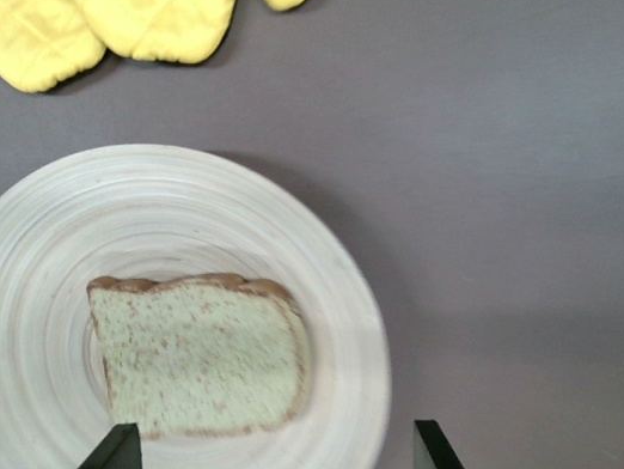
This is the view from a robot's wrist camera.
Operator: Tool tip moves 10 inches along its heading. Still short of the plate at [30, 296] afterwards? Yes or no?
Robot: No
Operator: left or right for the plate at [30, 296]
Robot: From what I can see, left.
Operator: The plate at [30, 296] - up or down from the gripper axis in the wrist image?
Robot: Should be up.
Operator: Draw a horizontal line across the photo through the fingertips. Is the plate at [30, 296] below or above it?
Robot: In the photo, the plate at [30, 296] is above the fingertips.
